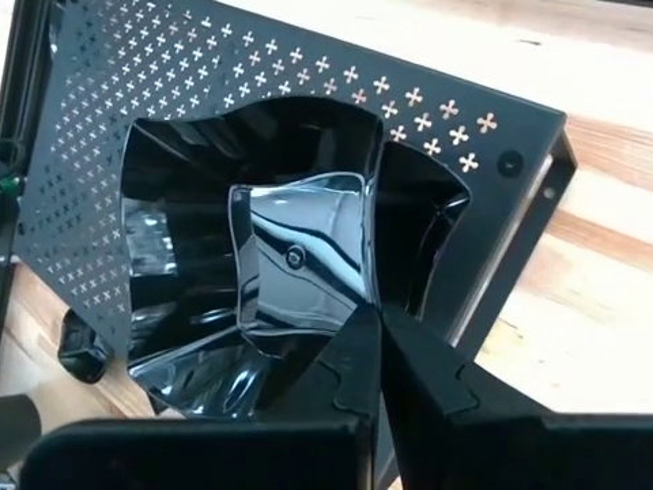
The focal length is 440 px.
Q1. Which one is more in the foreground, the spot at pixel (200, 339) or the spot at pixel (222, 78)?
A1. That's the spot at pixel (200, 339).

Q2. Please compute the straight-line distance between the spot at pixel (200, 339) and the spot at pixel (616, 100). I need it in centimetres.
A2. Best guess: 27cm.

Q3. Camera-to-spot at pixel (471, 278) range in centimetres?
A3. It's about 17cm away.

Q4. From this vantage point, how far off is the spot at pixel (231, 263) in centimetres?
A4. Maybe 13cm.

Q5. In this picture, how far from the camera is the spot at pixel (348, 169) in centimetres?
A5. About 12cm from the camera.

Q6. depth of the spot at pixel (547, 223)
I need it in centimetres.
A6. Roughly 27cm.

